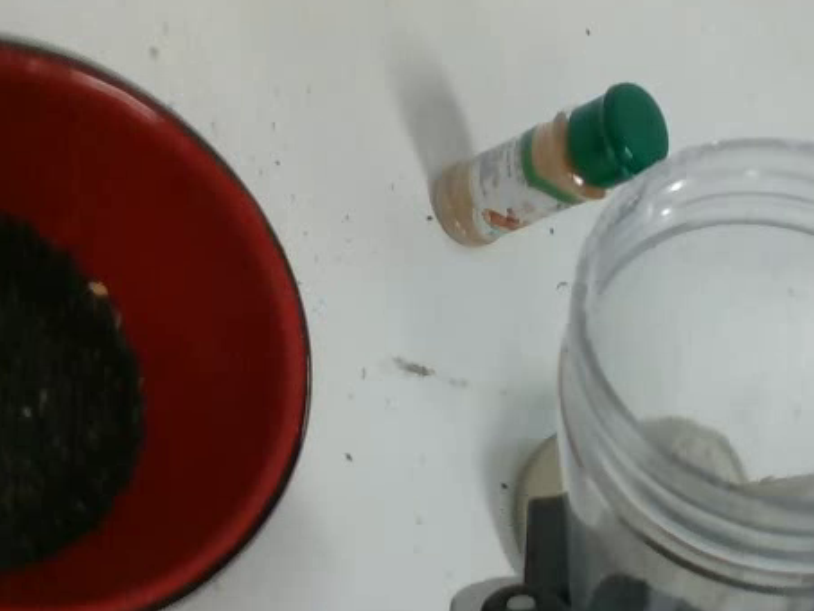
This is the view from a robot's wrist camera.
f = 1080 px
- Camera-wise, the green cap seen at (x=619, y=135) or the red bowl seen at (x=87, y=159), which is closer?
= red bowl
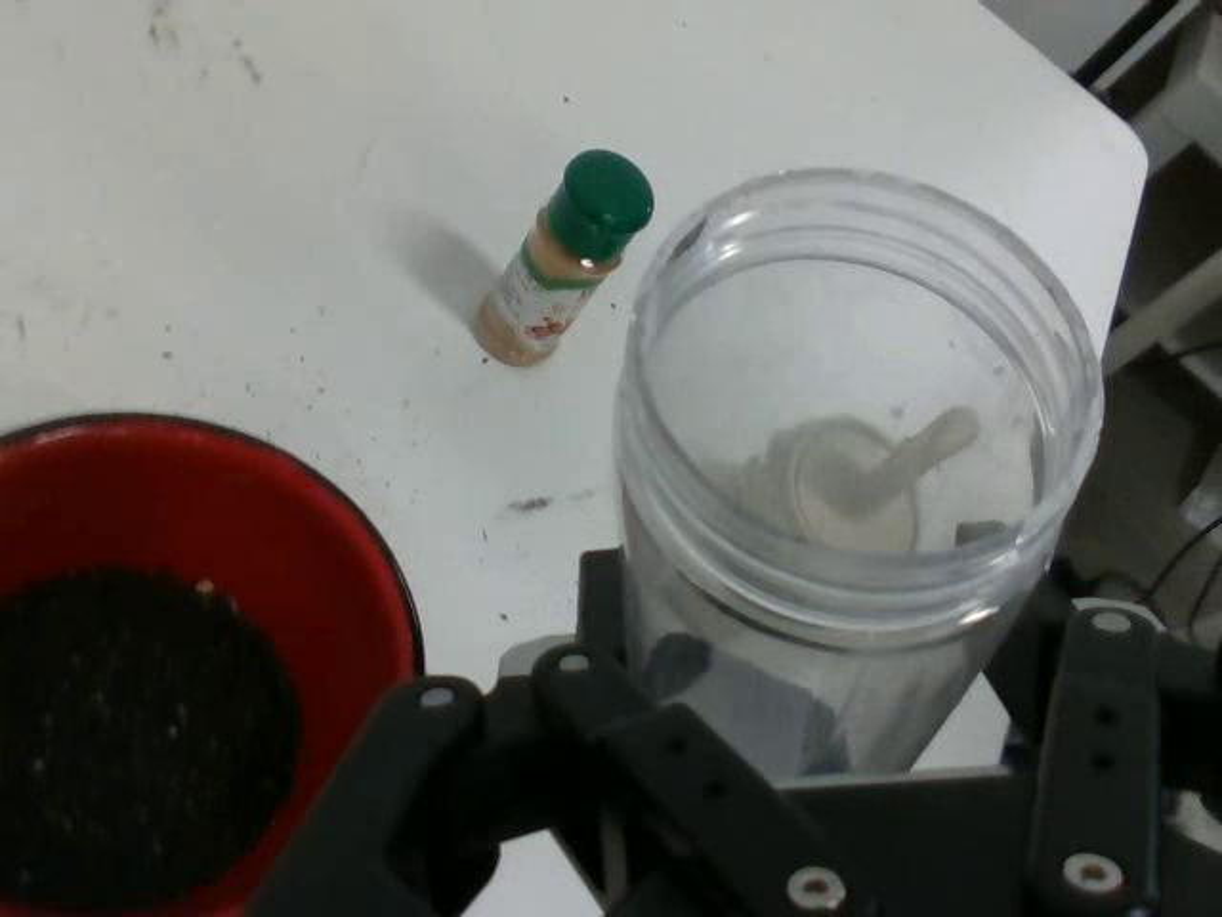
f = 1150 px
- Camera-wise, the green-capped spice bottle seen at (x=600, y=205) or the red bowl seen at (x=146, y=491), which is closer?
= red bowl
